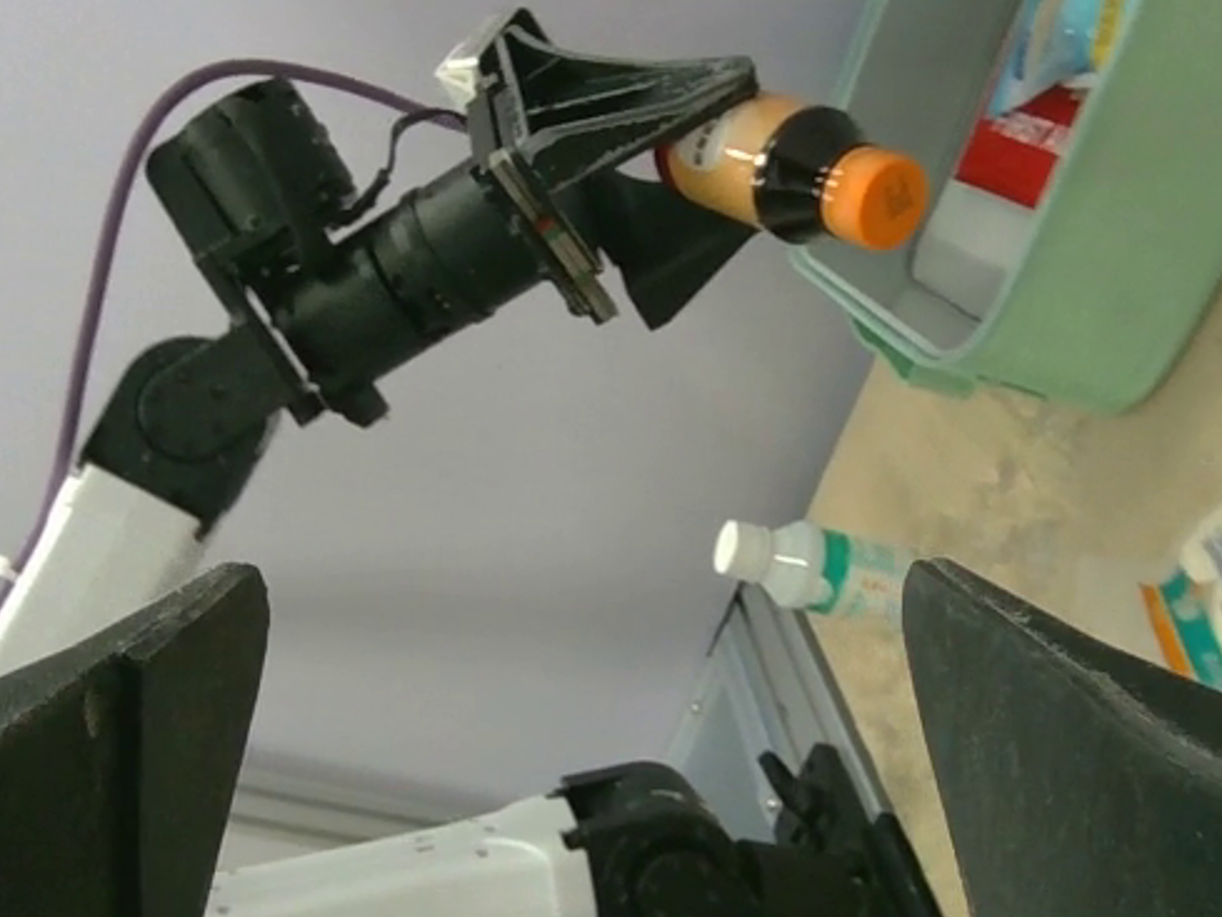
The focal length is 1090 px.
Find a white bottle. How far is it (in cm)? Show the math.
Pixel: (828, 573)
Edges: (801, 607), (820, 527)
Size in the image = √((820 - 801)² + (607 - 527)²) = 82 px
Actual size ≈ 4.2 cm
Distance = focal length × actual size / size in the image = 1090 × 4.2 / 82 = 55.8 cm
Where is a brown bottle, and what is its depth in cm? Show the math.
Pixel: (775, 163)
Edges: (697, 128), (923, 218)
Size in the image = √((923 - 697)² + (218 - 128)²) = 243 px
Actual size ≈ 7.9 cm
Distance = focal length × actual size / size in the image = 1090 × 7.9 / 243 = 35.4 cm
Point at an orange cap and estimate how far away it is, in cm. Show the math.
Pixel: (873, 201)
Edges: (825, 178), (923, 217)
Size in the image = √((923 - 825)² + (217 - 178)²) = 105 px
Actual size ≈ 3.5 cm
Distance = focal length × actual size / size in the image = 1090 × 3.5 / 105 = 36.3 cm
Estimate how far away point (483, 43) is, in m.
0.431
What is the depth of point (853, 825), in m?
0.545
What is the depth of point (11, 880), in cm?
8.4
